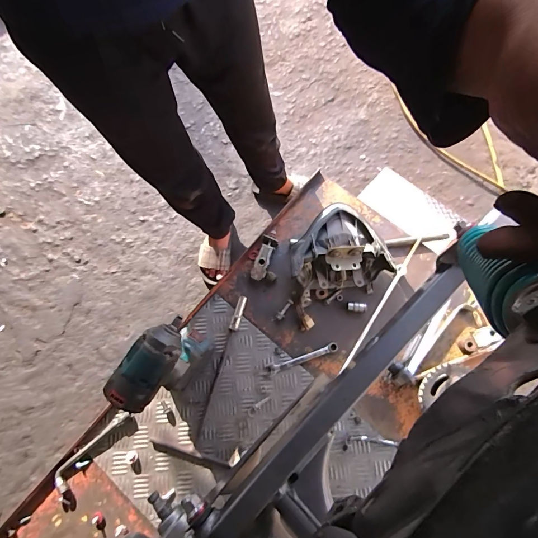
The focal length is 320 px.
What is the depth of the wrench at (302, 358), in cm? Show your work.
Opposite edges: (268, 371), (337, 346)
Physical size across the line of sight ~ 15.5 cm
Size in pixels = sqrt((337 - 268)**2 + (371 - 346)**2) = 73 px
Distance = focal length * physical size / size in pixels = 320 * 15.5 / 73 = 67.9 cm
